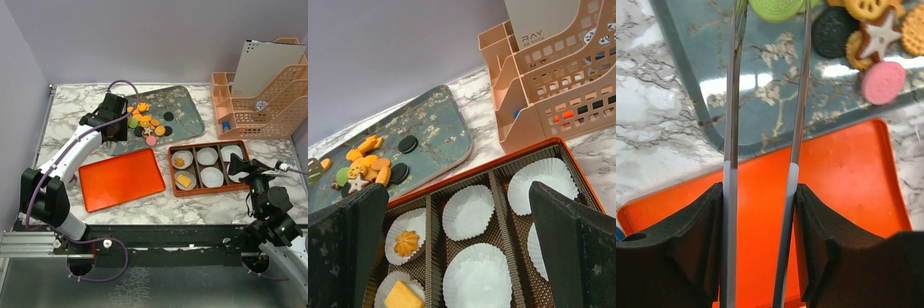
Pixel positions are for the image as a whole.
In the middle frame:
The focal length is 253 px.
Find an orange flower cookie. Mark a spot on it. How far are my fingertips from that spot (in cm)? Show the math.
Where the fingertips would meet: at (455, 189), depth ≈ 14.9 cm
Orange flower cookie: at (407, 242), depth ≈ 38.5 cm
Forward = object depth - fingertip depth = 38.5 - 14.9 = 23.6 cm
Right of the fingertips ≈ -8.4 cm
Down from the fingertips ≈ 11.4 cm
Distance = √(forward² + right² + down²) = √(23.6² + (-8.4)² + 11.4²) = 27.5 cm
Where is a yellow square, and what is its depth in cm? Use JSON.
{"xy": [403, 296], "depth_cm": 33.3}
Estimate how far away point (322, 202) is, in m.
0.589
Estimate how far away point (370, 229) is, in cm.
12.5
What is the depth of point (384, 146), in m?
0.622
